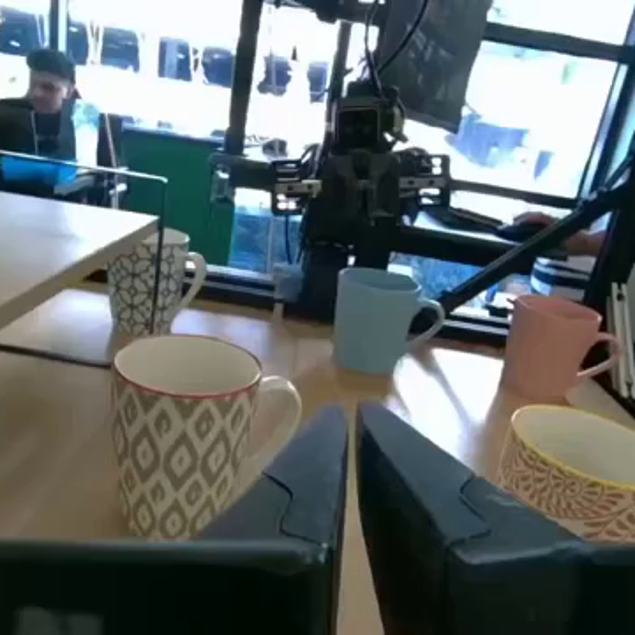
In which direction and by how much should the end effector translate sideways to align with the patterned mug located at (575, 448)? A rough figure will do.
Right by 150 millimetres.

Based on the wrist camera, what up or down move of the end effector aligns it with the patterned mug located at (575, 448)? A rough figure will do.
Down by 122 millimetres.

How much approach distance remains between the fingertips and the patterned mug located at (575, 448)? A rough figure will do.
Around 183 millimetres.

